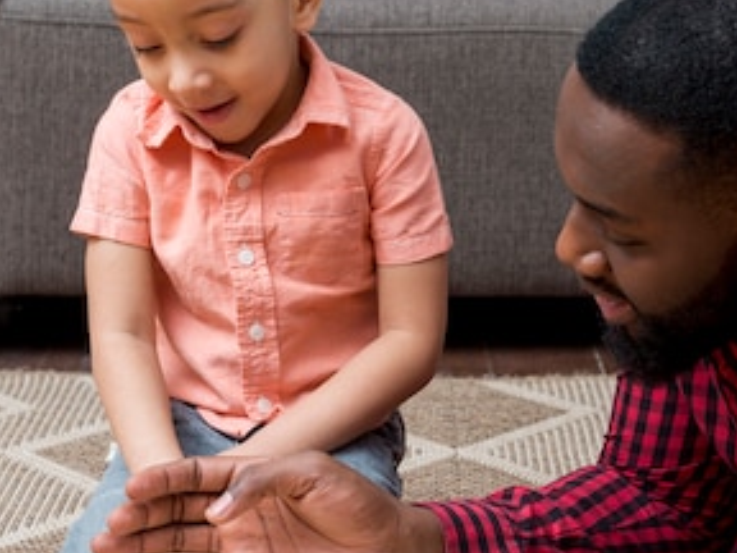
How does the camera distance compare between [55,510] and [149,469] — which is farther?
[55,510]

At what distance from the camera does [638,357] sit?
109 centimetres

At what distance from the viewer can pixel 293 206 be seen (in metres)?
1.31

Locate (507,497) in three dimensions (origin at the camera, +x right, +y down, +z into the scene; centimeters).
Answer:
(11, 17, 129)

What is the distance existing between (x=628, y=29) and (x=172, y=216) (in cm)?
46

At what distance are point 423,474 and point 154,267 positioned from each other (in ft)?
1.31

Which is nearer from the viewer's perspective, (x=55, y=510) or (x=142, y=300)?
(x=142, y=300)

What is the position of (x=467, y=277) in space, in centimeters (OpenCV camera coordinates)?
(12, 0, 203)

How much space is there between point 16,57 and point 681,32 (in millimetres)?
1163

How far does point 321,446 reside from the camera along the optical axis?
4.15ft

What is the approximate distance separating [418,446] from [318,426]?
459mm

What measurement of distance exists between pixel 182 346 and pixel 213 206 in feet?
0.42

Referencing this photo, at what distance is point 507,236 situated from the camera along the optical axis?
202 cm

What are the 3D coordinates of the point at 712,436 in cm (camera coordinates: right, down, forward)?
(26, 12, 125)

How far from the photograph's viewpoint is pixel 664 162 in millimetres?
975

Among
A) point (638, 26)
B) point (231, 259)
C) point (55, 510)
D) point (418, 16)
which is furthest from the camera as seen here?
point (418, 16)

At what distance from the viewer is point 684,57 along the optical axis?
3.15 feet

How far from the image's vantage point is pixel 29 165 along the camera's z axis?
1999 millimetres

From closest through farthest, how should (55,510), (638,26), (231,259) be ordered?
(638,26) → (231,259) → (55,510)

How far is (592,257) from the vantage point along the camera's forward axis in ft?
3.42

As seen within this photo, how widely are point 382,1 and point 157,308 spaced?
716 mm

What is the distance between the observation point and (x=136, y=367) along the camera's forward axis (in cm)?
129

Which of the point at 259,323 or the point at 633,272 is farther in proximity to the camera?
the point at 259,323
